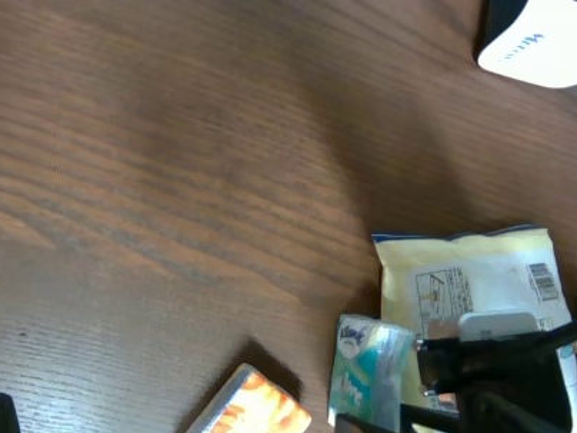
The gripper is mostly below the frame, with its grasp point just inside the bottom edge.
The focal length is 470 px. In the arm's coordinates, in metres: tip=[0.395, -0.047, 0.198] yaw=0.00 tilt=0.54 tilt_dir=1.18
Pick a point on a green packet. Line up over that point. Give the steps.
Green packet: at (372, 342)
Going straight down, the gripper lands at: (163, 322)
Offset right in the picture ~ 0.118 m
Offset up in the picture ~ -0.008 m
Picture right, in the arm's axes = (cos(yaw), sin(yaw)) = (cos(0.00), sin(0.00)) = (1.000, 0.000)
Picture up, in the arm's axes = (-sin(yaw), cos(yaw)) = (0.000, 1.000)
Move = offset right * picture right + offset up * picture up = 0.118 * (1.000, 0.000) + (-0.008) * (0.000, 1.000) = (0.118, -0.008) m
Goal = tip + move = (0.395, -0.047) + (0.118, -0.008) = (0.513, -0.055) m
Length of the move = sqrt(0.118**2 + (-0.008)**2) = 0.118 m
Already lined up (within 0.02 m)? 0.118 >= 0.02, so no
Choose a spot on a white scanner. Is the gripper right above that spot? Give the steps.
White scanner: at (556, 40)
Going straight down, the gripper lands at: (163, 322)
Offset right in the picture ~ 0.247 m
Offset up in the picture ~ 0.186 m
Picture right, in the arm's axes = (cos(yaw), sin(yaw)) = (cos(0.00), sin(0.00)) = (1.000, 0.000)
Picture up, in the arm's axes = (-sin(yaw), cos(yaw)) = (0.000, 1.000)
Move = offset right * picture right + offset up * picture up = 0.247 * (1.000, 0.000) + 0.186 * (0.000, 1.000) = (0.247, 0.186) m
Goal = tip + move = (0.395, -0.047) + (0.247, 0.186) = (0.642, 0.139) m
Length of the move = sqrt(0.247**2 + 0.186**2) = 0.309 m
Lined up (within 0.02 m)? 0.309 >= 0.02, so no
